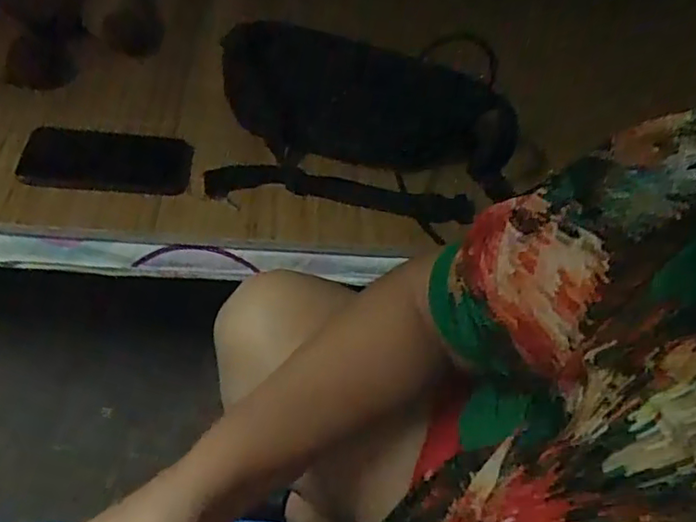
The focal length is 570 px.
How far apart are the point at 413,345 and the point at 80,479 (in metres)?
0.642

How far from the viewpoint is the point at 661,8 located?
1.839 feet

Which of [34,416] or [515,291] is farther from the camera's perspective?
[34,416]

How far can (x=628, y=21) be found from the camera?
56.1cm

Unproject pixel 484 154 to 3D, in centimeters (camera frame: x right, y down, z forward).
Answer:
(15.9, -12.5, 68.5)

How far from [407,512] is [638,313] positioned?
272 millimetres

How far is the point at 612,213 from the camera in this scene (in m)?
0.280

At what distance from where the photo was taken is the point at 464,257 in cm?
37.4

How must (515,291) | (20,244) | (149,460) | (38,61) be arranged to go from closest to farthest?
(515,291) → (20,244) → (38,61) → (149,460)

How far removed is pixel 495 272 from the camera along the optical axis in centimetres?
34.8

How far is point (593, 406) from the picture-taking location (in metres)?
0.287

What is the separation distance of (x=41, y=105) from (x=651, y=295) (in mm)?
712

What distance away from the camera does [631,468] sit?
9.67 inches

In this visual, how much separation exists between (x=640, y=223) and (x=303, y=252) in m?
0.347

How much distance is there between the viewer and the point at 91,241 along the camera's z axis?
54.5 cm

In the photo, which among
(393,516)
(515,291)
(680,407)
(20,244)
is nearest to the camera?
(680,407)

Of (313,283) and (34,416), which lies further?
(34,416)

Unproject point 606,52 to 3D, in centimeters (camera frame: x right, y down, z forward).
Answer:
(25.5, -20.7, 58.6)

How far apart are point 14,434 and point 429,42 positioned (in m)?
0.785

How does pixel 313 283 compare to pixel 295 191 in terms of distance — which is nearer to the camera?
pixel 313 283

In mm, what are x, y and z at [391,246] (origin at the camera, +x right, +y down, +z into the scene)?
(44, -15, 592)

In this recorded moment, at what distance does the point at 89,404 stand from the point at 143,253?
41.3 cm

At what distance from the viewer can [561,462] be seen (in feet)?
0.969
